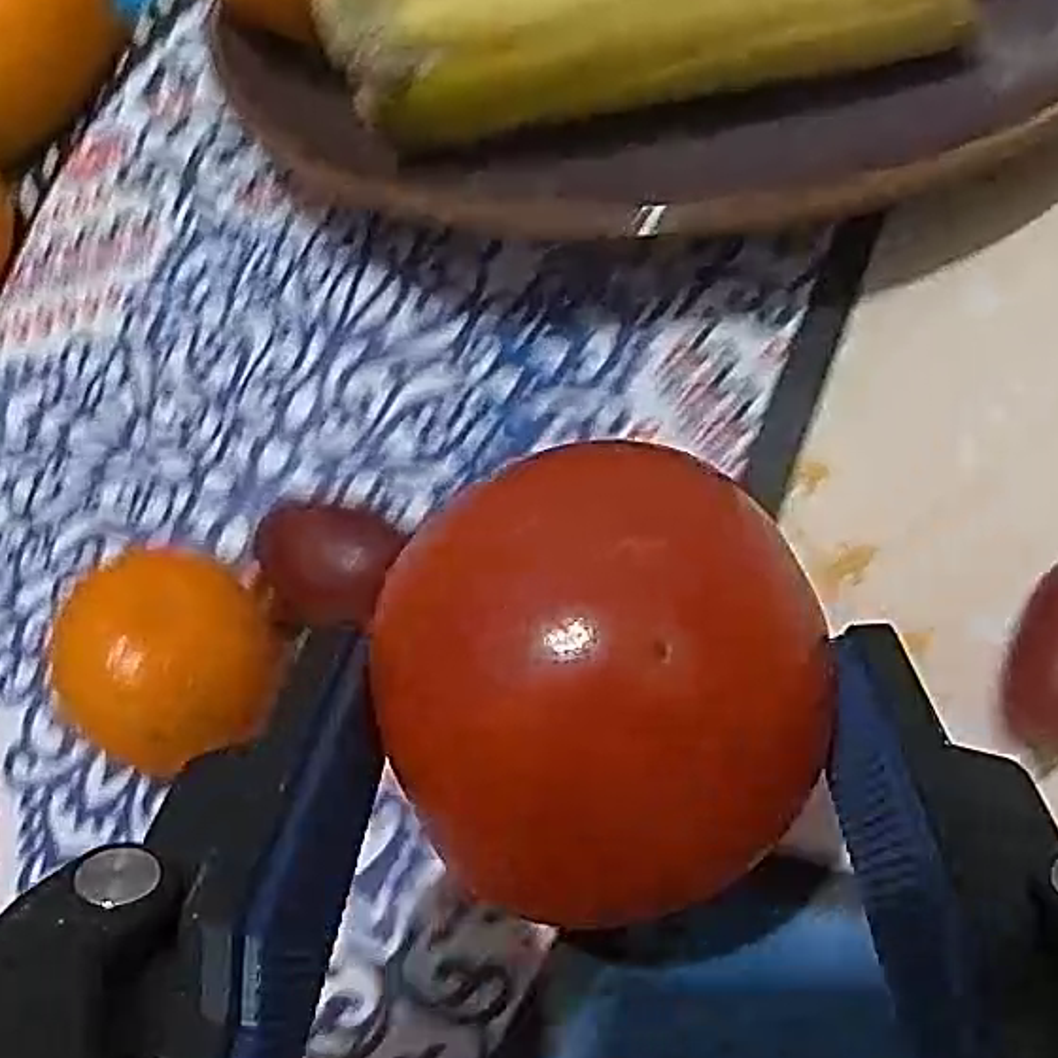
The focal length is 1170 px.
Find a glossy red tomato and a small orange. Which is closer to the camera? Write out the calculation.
Glossy red tomato: at (601, 643), depth ≈ 10.5 cm
Small orange: at (159, 643), depth ≈ 14.7 cm
Compare the depths: 10.5 < 14.7
Closer to the camera: glossy red tomato
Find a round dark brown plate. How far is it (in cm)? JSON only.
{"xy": [1053, 38], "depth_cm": 18.9}
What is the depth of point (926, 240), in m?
0.18
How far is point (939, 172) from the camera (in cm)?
16.3
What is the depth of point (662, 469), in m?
0.12
